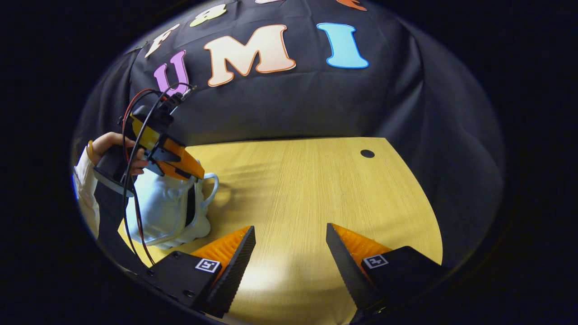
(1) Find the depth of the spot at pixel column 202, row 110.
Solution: approximately 54.5 cm
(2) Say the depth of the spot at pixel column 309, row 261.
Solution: approximately 23.1 cm
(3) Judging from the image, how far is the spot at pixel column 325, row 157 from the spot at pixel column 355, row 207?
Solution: approximately 24.0 cm
